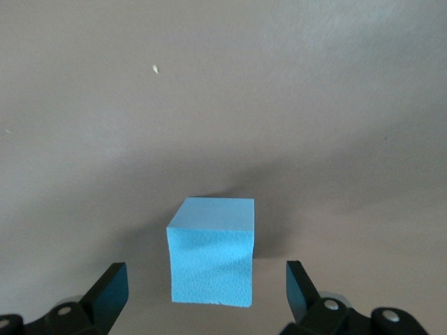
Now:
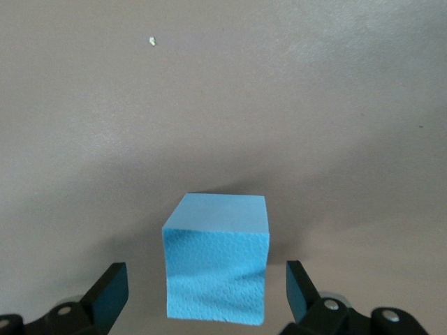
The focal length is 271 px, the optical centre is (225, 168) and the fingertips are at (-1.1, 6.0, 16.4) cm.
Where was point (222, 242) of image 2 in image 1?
[216, 239]
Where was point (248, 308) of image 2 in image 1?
[238, 293]
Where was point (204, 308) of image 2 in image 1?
[202, 294]
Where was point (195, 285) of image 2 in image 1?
[195, 274]
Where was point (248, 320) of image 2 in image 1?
[239, 303]
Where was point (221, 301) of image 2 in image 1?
[216, 287]
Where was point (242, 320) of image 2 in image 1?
[233, 303]
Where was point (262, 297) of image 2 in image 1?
[250, 283]
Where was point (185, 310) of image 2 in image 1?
[187, 295]
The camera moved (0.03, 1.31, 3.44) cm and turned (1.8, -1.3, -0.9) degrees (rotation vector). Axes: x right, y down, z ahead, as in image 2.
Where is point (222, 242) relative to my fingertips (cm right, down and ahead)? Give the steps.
Same point in image 1: (216, 239)
Lens distortion: small
Corrected for the turn = (216, 239) rotated by (-1.8, 1.3, 0.9) degrees = (221, 248)
Parallax in y = 248 - 242 = 6 px, too small to triangulate
Depth by eye ≈ 13.9 cm
Right of the camera = (x - centre x) * depth / focal length = (222 - 225) * 13.9 / 271 = -0.2 cm
Down from the camera = (y - centre y) * depth / focal length = (242 - 168) * 13.9 / 271 = 3.8 cm
Offset = (right, down, depth) - fingertips = (-0.2, 3.8, 13.9) - (-1.1, 6.0, 16.4) = (0.9, -2.2, -2.5) cm
Between the fingers? no
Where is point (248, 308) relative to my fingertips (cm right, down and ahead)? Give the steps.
Same point in image 1: (238, 293)
Lens distortion: small
Corrected for the turn = (238, 293) rotated by (-1.8, 1.3, 0.9) degrees = (242, 304)
Parallax in x = 242 - 248 = -6 px, too small to triangulate
Depth by eye ≈ 14.6 cm
Right of the camera = (x - centre x) * depth / focal length = (248 - 225) * 14.6 / 271 = 1.2 cm
Down from the camera = (y - centre y) * depth / focal length = (308 - 168) * 14.6 / 271 = 7.5 cm
Offset = (right, down, depth) - fingertips = (1.2, 7.5, 14.6) - (-1.1, 6.0, 16.4) = (2.3, 1.5, -1.8) cm
Between the fingers? maybe
